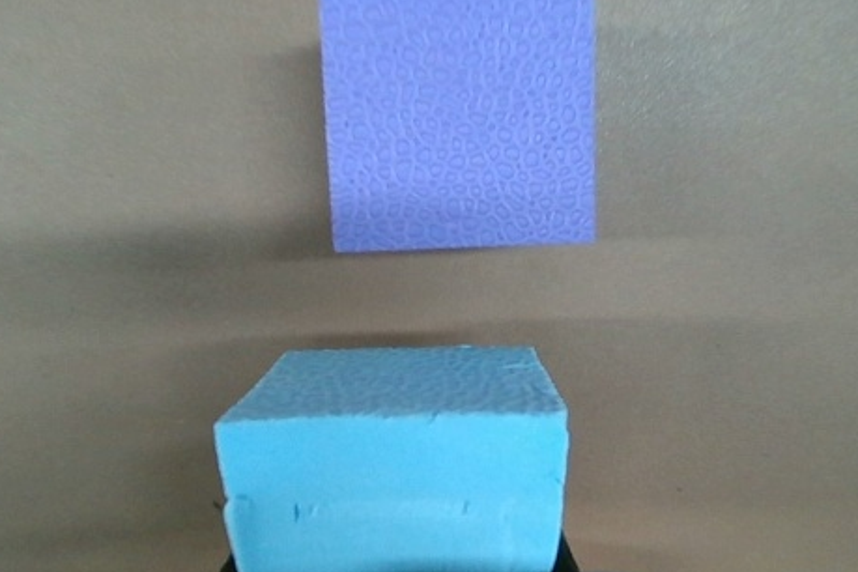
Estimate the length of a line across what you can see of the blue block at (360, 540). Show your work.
Physical span: about 5.3 cm
Edges: (230, 540), (557, 540)
Apparent span = 557 - 230 = 327 px
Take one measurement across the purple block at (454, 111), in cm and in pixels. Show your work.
Physical span: about 5.5 cm
Edges: (326, 116), (593, 106)
Apparent span = sqrt((593 - 326)^2 + (116 - 106)^2) = 267 px
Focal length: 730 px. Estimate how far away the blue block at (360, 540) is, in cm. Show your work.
Distance = focal length * physical span / apparent span = 730 * 5.3 / 327 = 11.8 cm
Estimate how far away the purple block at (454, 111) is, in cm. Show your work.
Distance = focal length * physical span / apparent span = 730 * 5.5 / 267 = 15.0 cm
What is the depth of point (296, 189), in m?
0.211
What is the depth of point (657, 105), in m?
0.208
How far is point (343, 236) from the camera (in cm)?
15.2
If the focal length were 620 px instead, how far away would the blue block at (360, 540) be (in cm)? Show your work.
Distance = focal length * physical span / apparent span = 620 * 5.3 / 327 = 10.0 cm
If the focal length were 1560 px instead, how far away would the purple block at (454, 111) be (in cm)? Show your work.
Distance = focal length * physical span / apparent span = 1560 * 5.5 / 267 = 32.1 cm
